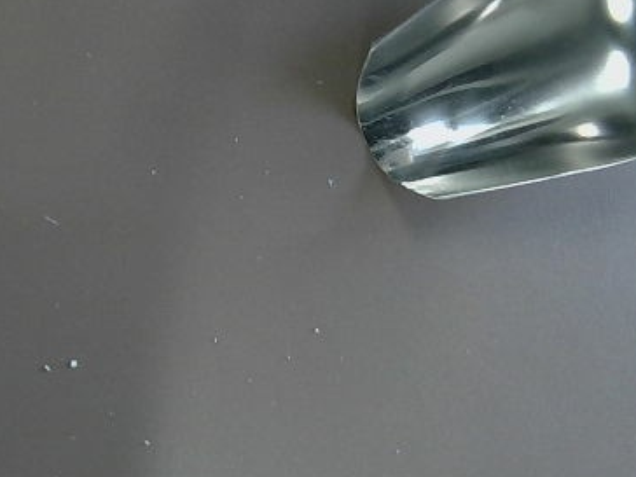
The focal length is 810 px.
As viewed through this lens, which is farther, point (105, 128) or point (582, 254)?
point (582, 254)

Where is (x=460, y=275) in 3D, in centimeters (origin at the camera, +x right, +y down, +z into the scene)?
(6.1, 1.6, 35.1)

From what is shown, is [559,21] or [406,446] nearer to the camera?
[559,21]

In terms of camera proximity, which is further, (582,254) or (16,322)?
(582,254)

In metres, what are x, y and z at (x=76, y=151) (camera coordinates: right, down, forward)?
(-0.102, -0.037, 0.334)

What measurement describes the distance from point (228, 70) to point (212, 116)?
0.021 meters

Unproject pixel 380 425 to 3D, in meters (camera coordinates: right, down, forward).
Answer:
(0.026, 0.079, 0.349)

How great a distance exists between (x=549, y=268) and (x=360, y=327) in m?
0.086

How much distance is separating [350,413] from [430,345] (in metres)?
0.045

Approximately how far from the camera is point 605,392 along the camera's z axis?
1.176 feet

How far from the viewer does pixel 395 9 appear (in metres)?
0.347

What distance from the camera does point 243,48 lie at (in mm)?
340

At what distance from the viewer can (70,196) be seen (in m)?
0.334

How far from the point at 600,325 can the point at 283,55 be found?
0.179m

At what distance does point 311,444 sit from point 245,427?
0.095ft

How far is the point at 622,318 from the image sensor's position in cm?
35.9

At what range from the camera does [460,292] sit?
35.1 cm

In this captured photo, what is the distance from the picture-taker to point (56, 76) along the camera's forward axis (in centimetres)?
33.2

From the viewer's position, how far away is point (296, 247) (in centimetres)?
34.4

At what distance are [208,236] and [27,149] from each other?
3.33 inches

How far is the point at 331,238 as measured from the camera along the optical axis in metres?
0.346
